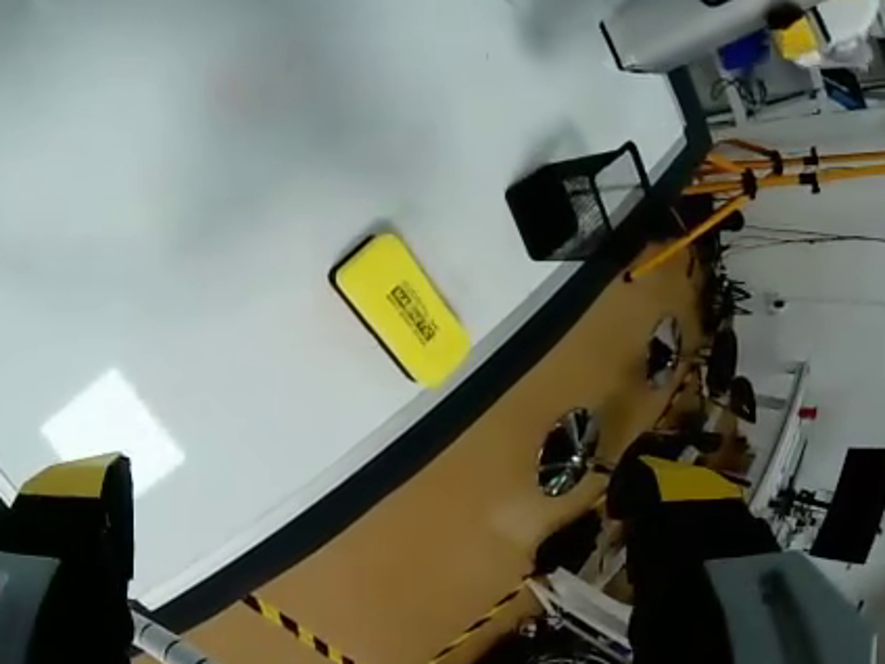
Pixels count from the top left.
* **the yellow eraser near [380, 280]_width:** 5.3 cm
* **the yellow eraser near [380, 280] distance from lens:** 28.5 cm
